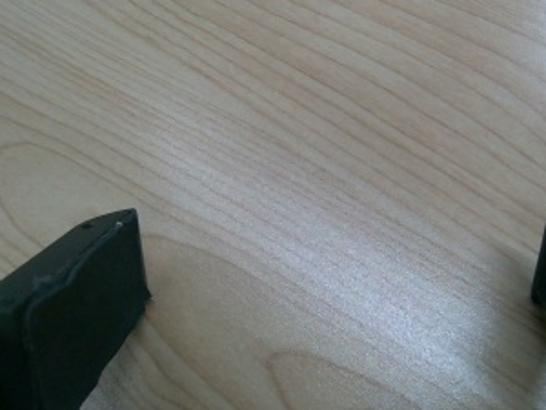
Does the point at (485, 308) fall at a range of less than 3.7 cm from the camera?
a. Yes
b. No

b. No

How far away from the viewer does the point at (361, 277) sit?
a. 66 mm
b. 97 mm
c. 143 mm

b. 97 mm

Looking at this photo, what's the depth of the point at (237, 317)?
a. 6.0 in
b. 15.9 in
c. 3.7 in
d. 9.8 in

c. 3.7 in

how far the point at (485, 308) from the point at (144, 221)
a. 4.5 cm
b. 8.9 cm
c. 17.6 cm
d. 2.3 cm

b. 8.9 cm

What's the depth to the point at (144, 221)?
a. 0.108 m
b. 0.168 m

a. 0.108 m

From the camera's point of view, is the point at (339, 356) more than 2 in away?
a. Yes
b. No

a. Yes

